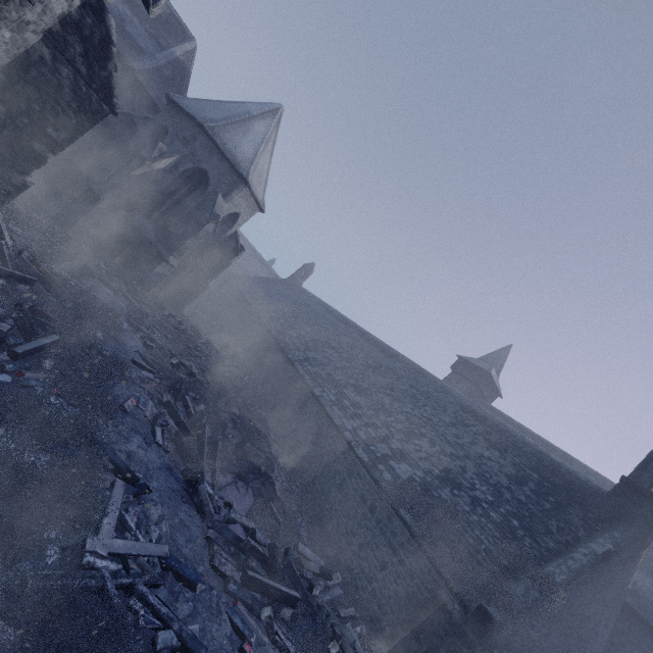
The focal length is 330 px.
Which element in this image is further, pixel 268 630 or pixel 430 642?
pixel 430 642

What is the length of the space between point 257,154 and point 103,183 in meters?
7.14

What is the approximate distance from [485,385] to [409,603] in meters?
27.3

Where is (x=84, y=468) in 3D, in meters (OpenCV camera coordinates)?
(-3.97, 2.33, 5.34)

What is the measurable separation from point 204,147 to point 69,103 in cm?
833

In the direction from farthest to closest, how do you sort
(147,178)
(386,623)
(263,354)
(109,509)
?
(263,354)
(147,178)
(386,623)
(109,509)

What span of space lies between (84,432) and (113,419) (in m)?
1.18

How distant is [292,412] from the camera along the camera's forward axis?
690 inches

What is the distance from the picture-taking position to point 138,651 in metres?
4.02

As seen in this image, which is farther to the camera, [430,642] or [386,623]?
[386,623]

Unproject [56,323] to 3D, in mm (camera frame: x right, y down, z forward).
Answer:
(-6425, -61, 7773)

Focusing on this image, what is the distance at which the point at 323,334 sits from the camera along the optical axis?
2739 centimetres

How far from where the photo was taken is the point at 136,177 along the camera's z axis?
13.7 m

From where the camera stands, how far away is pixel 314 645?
21.4 feet

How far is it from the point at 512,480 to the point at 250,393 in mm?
13001

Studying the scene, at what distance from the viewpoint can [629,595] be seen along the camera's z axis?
54.9ft

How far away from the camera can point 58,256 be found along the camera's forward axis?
1104 cm

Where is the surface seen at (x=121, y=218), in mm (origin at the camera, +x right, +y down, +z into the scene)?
(-9017, -4744, 14391)

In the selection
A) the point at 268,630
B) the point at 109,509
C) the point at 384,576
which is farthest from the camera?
the point at 384,576

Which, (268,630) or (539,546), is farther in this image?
(539,546)

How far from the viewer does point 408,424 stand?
15641 millimetres

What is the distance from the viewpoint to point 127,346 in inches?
420

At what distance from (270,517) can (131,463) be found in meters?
4.11
